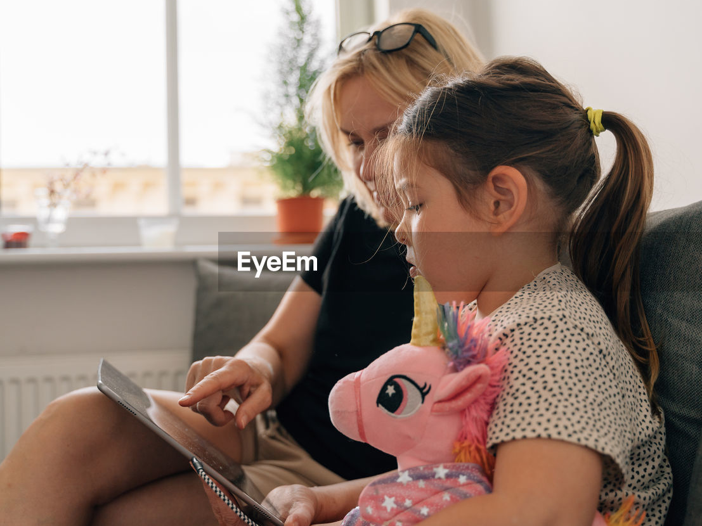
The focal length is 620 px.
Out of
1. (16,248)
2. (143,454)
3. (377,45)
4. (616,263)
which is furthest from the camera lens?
(16,248)

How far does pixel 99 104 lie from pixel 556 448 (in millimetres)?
1831

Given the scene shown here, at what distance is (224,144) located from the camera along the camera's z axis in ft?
6.55

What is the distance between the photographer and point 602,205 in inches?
29.3

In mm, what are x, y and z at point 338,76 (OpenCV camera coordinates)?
(-22, -318, 1060)

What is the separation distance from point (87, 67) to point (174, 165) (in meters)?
0.40

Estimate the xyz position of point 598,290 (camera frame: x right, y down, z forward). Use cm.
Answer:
(30, 3, 76)

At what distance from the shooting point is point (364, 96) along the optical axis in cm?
102

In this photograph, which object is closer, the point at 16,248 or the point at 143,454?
the point at 143,454

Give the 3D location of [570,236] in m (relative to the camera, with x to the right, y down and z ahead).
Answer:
(0.26, -0.03, 0.75)

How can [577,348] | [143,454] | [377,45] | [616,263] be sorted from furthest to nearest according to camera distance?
[377,45], [143,454], [616,263], [577,348]

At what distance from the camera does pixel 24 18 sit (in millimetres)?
1876

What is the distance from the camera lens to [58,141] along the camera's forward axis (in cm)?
190

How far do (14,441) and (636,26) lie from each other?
5.60ft

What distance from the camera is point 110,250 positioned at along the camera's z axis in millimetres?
1688

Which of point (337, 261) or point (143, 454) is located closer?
point (143, 454)

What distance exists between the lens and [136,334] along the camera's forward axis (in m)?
1.75

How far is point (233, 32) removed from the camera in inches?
78.6

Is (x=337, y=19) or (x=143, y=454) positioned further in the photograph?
(x=337, y=19)

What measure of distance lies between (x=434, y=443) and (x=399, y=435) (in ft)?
0.10

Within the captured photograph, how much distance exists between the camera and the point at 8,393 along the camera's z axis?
1624 millimetres

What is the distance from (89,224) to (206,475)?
4.88ft

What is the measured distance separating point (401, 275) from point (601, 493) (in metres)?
0.51
